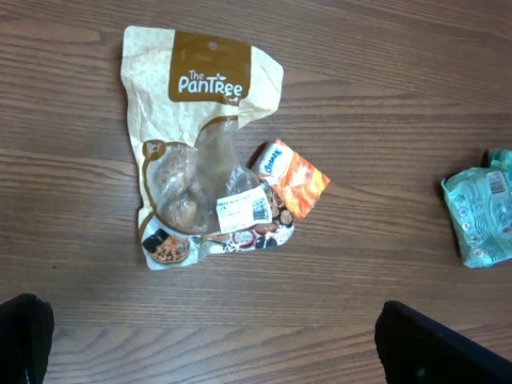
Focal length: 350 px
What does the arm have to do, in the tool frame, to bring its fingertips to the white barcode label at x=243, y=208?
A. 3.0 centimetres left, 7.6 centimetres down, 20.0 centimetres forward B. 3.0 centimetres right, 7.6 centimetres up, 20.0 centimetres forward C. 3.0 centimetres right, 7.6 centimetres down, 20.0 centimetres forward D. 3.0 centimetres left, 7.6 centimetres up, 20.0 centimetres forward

C

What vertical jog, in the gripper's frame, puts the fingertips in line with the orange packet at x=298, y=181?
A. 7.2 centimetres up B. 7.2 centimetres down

B

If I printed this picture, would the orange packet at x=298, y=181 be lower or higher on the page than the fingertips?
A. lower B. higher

B

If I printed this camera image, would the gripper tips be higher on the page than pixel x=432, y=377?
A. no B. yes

B

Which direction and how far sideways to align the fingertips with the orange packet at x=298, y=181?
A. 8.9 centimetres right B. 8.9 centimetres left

A

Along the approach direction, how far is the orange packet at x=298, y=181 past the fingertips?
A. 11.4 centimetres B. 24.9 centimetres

B

